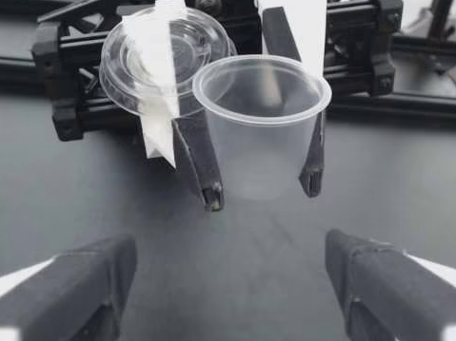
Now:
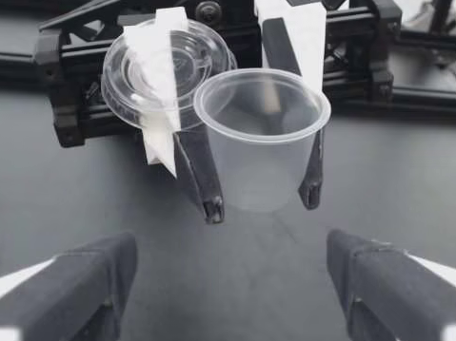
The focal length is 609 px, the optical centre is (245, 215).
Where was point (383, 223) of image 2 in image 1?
[381, 228]
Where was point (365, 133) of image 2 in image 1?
[363, 138]
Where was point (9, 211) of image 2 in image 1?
[8, 214]
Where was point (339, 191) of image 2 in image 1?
[338, 195]
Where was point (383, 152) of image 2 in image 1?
[381, 157]
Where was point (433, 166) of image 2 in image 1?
[432, 171]
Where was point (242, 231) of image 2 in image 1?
[241, 235]
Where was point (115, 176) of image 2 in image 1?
[114, 179]
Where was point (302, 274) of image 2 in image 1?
[300, 279]
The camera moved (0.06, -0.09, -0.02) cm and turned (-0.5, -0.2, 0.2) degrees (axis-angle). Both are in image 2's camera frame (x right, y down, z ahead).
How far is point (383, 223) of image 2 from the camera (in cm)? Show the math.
Same point in image 1: (381, 228)
Lens distortion: small
Corrected for the turn = (381, 228) rotated by (0.5, 0.2, -0.2) degrees = (383, 222)
Parallax in y = 222 - 223 = -1 px, too small to triangulate
Depth ≈ 44.5 cm
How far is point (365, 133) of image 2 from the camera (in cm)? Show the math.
Same point in image 1: (363, 138)
Lens distortion: small
Corrected for the turn = (363, 138) rotated by (0.5, 0.2, -0.2) degrees = (365, 132)
Parallax in y = 132 - 133 = -1 px, too small to triangulate
Depth ≈ 54.5 cm
